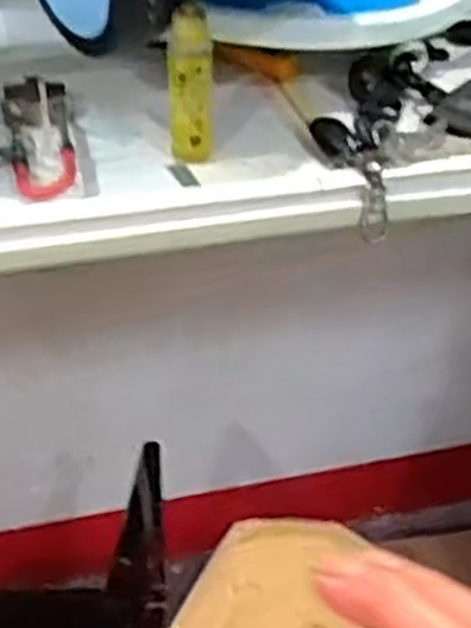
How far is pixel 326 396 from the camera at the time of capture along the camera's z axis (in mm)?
1728

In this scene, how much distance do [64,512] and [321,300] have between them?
2.003 feet

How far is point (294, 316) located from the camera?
66.52 inches

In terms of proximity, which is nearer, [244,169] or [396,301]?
[244,169]

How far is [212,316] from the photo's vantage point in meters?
1.682

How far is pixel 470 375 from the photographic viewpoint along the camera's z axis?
1644 millimetres

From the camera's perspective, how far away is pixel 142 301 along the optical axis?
64.74 inches

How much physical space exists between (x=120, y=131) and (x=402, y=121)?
0.219m

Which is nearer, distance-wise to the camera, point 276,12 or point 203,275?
point 276,12

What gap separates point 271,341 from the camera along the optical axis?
5.595 ft

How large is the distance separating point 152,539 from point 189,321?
0.581 m

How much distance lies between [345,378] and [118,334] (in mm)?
422

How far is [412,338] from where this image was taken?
1654mm

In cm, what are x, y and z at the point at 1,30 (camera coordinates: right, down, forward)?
(-16.7, -20.0, 70.9)

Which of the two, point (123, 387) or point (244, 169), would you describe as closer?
point (244, 169)

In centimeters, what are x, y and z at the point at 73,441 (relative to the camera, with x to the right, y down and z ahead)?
(-29.2, 23.1, 166.5)

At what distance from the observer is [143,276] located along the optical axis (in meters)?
1.631

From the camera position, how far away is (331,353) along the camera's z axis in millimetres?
1701

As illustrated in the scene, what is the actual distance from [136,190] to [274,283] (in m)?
1.003

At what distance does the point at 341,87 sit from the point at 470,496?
1337 millimetres

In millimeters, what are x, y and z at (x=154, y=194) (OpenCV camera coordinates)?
(-57, -82, 678)
